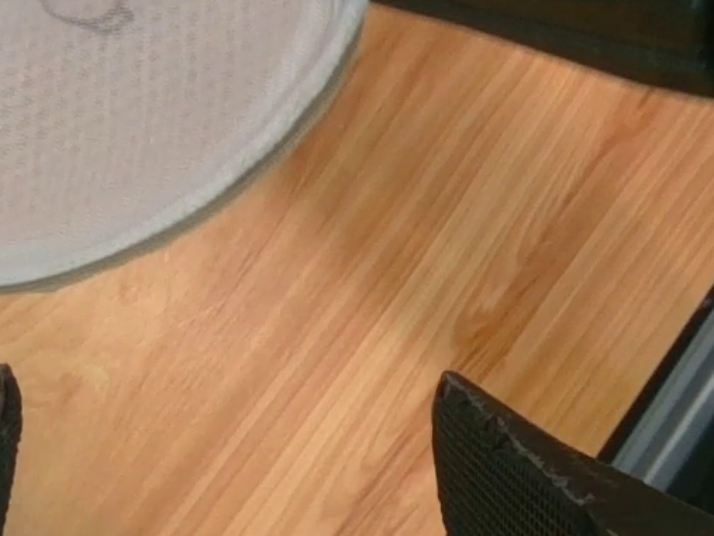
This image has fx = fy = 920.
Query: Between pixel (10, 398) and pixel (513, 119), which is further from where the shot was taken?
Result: Pixel (513, 119)
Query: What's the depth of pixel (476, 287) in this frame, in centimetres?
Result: 32.9 centimetres
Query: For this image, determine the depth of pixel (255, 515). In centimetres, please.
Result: 29.1 centimetres
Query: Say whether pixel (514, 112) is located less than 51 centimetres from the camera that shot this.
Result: Yes
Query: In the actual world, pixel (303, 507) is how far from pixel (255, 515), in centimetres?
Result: 1.7 centimetres
